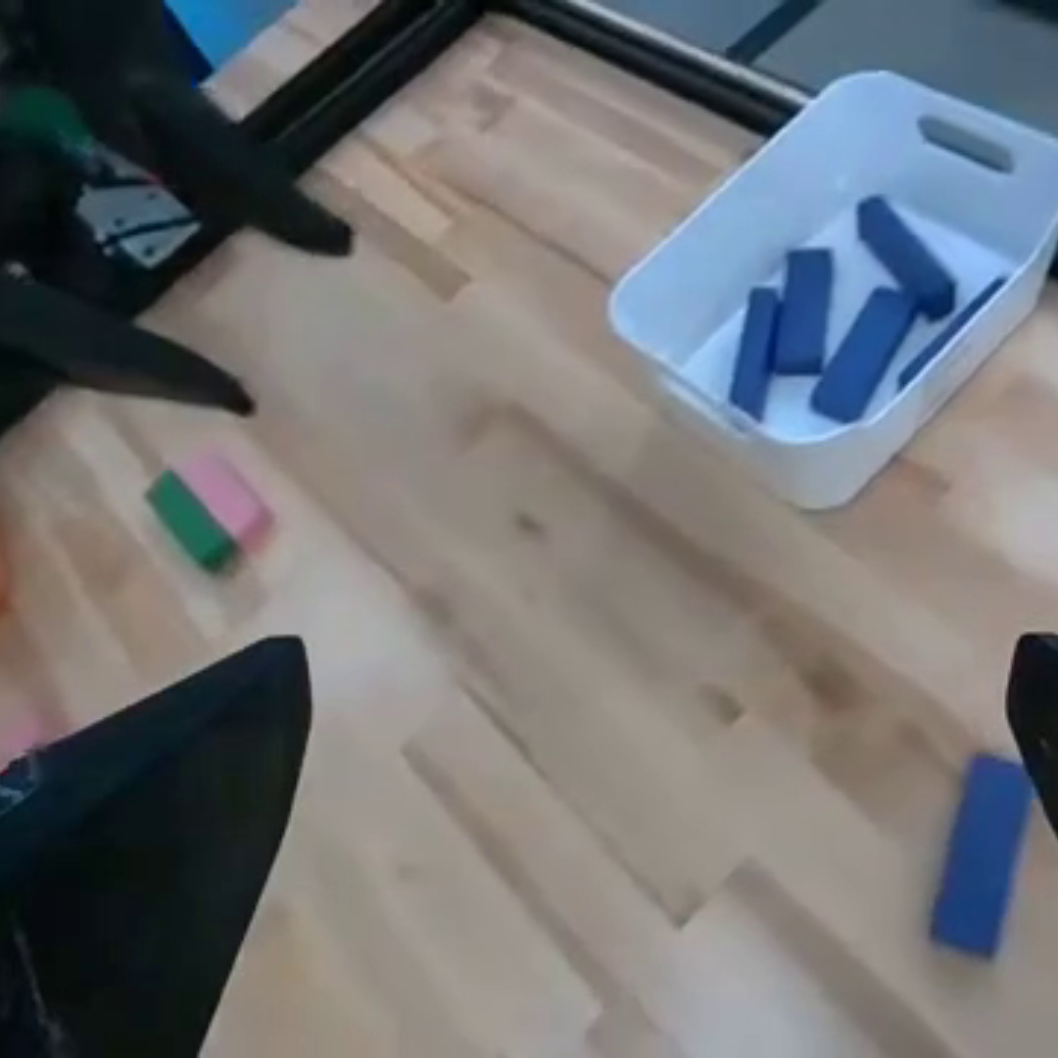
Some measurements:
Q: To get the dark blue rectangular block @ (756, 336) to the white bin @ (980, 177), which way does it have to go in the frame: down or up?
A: up
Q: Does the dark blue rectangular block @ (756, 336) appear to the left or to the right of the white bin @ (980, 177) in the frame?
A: left
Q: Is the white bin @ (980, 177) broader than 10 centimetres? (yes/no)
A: yes
